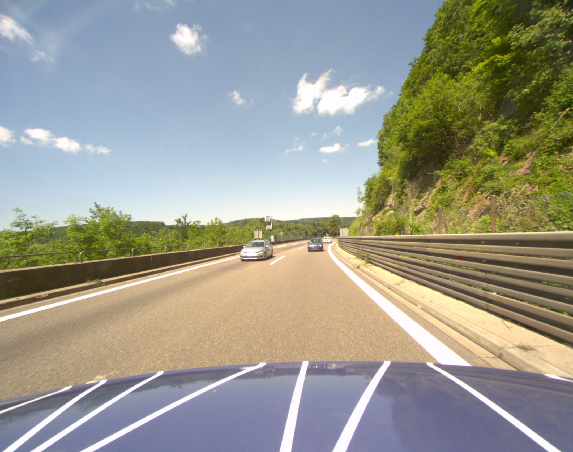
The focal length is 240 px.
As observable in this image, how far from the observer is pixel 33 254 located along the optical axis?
14.4 m

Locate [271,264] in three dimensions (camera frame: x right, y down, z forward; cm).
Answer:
(-90, 247, 1539)

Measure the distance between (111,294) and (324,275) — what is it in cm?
750

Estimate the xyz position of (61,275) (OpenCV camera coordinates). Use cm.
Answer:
(-716, 163, 832)

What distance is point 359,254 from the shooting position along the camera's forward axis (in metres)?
14.7

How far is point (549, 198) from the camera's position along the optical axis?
18.5 feet

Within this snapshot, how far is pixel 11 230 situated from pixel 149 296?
1257 cm

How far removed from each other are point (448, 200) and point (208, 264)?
15.3 m

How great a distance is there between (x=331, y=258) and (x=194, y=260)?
9.56 m

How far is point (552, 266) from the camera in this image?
255 cm

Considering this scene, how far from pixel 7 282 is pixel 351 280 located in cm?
992

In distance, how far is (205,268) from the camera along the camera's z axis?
14440 millimetres

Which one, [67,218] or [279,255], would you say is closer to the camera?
[67,218]

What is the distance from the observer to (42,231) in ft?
48.9

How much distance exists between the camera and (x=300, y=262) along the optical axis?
1552 cm

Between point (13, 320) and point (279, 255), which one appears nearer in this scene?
point (13, 320)

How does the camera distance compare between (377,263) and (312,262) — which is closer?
(377,263)

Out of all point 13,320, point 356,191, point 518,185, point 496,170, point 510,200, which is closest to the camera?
point 13,320

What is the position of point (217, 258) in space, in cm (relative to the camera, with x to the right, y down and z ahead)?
(-534, 261, 1949)

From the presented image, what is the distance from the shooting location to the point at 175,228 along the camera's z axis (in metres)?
47.5

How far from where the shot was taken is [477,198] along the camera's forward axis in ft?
34.5

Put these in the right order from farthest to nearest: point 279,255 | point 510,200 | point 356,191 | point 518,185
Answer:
point 356,191 → point 279,255 → point 510,200 → point 518,185

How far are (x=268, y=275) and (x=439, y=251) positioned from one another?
296 inches
